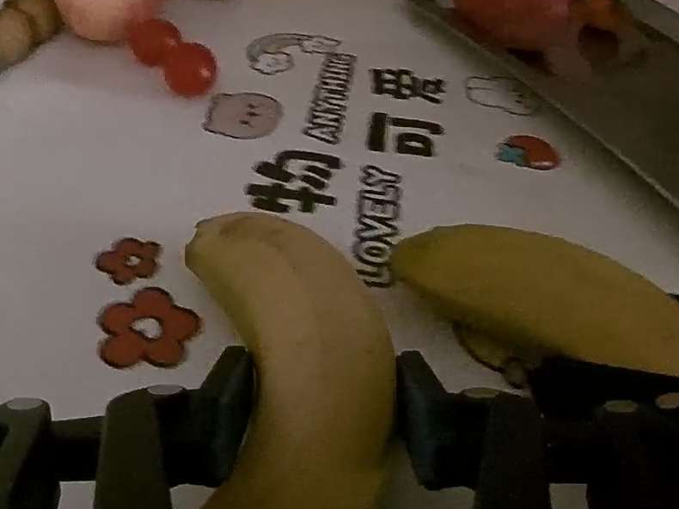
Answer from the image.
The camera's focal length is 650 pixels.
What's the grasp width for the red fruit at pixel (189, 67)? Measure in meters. 0.025 m
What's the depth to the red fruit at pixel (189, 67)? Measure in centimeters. 28.5 cm
